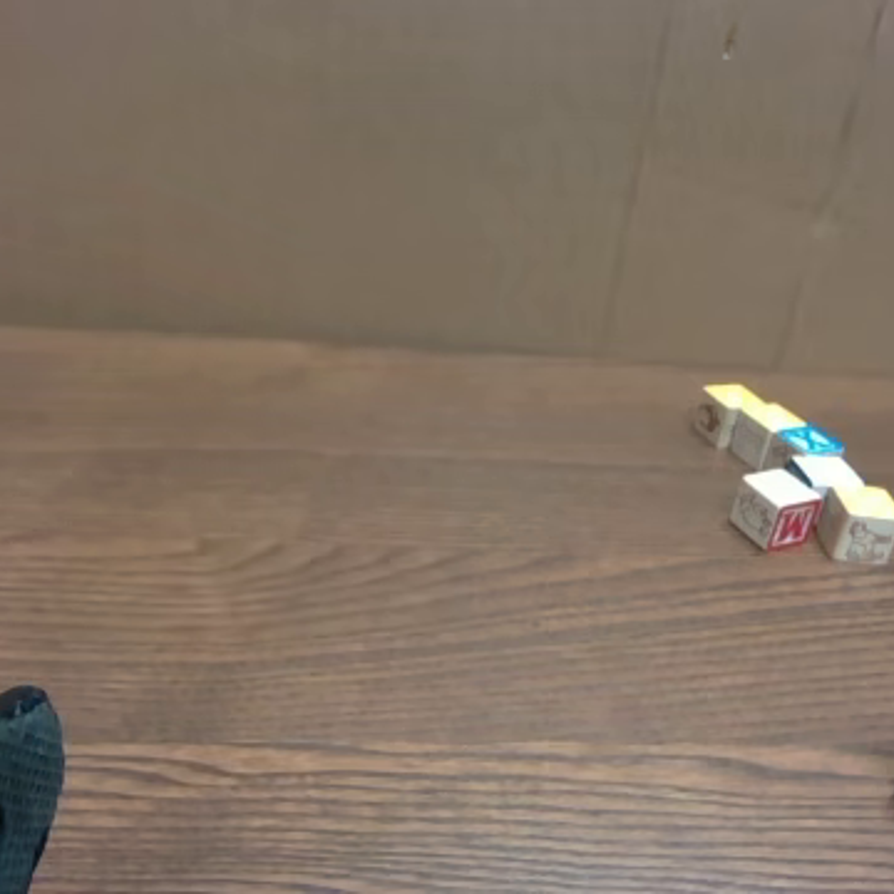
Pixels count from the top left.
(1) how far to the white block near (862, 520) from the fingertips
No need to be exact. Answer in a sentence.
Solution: The distance from the fingertips to the white block near (862, 520) is 37 centimeters.
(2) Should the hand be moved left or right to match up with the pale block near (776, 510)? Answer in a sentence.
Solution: To bring the tool in line with the pale block near (776, 510), nudge it right.
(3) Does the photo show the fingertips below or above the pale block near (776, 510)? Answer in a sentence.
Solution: The fingertips appear below the pale block near (776, 510) in the photo.
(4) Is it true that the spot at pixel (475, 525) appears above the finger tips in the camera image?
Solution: Yes.
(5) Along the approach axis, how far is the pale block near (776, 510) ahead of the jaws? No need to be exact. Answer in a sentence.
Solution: The pale block near (776, 510) lies ahead of the gripper tips, along the gripper axis, by 29 centimeters.
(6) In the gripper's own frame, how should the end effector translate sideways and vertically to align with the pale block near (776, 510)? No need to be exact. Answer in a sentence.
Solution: To center the pale block near (776, 510) on the tool axis, the gripper moves 16 centimeters to the right and 14 centimeters down.
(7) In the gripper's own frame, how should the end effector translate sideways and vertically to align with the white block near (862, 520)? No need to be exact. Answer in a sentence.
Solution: Aligning the claw with the white block near (862, 520) in the gripper's frame takes 20 centimeters to the right and 14 centimeters down.
